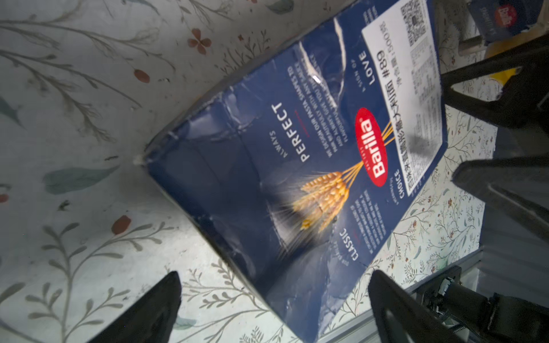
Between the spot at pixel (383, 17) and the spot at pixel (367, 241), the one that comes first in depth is the spot at pixel (383, 17).
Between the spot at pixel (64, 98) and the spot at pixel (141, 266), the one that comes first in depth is the spot at pixel (64, 98).
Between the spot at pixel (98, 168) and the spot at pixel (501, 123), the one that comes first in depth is the spot at pixel (98, 168).
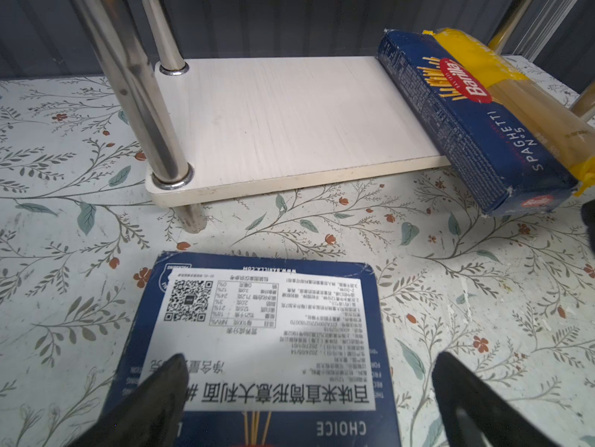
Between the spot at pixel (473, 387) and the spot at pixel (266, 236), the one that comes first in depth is the spot at pixel (473, 387).
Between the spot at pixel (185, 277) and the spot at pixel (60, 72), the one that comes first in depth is the spot at pixel (185, 277).
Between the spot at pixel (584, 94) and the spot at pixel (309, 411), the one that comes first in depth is the spot at pixel (309, 411).
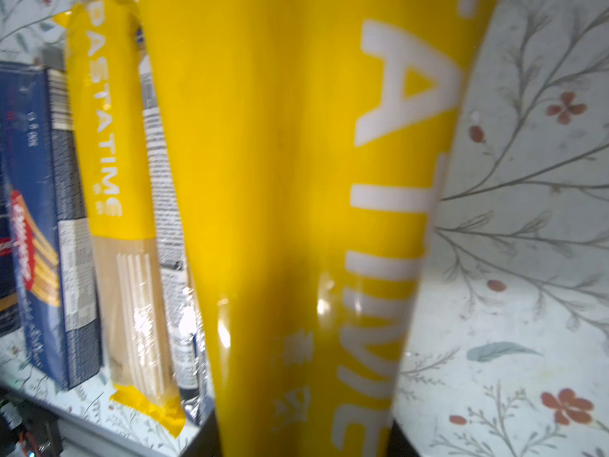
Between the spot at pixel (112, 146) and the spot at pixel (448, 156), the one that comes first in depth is the spot at pixel (448, 156).
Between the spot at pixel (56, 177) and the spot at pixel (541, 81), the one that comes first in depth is the spot at pixel (541, 81).
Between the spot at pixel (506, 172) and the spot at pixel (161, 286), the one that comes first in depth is the spot at pixel (506, 172).
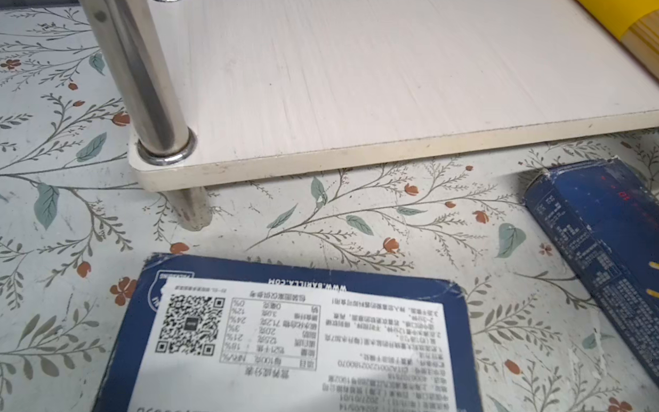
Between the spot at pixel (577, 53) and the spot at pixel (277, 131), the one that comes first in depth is the spot at pixel (277, 131).
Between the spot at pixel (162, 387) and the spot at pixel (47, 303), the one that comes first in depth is the spot at pixel (162, 387).
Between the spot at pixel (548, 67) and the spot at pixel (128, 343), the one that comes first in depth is the spot at pixel (128, 343).
